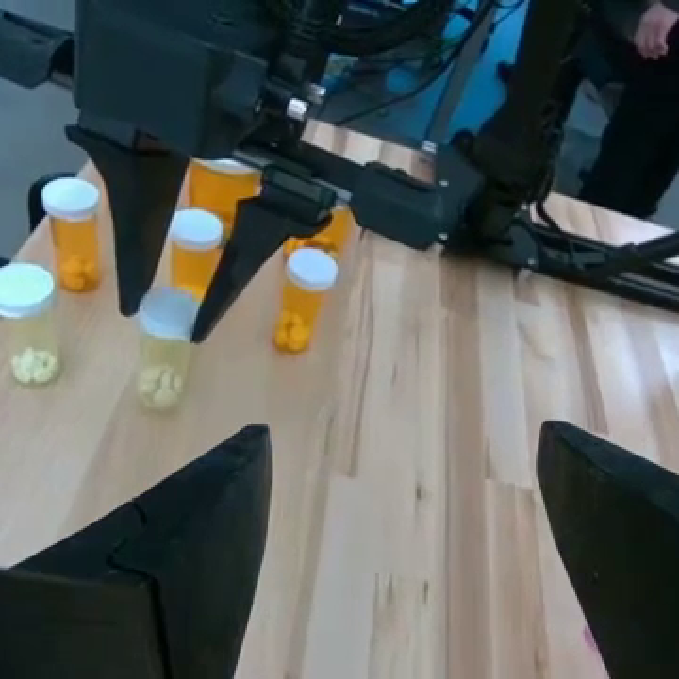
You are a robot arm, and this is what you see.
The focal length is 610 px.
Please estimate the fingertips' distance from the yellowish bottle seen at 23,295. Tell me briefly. The yellowish bottle seen at 23,295 sits 8.4 inches from the gripper's fingertips.
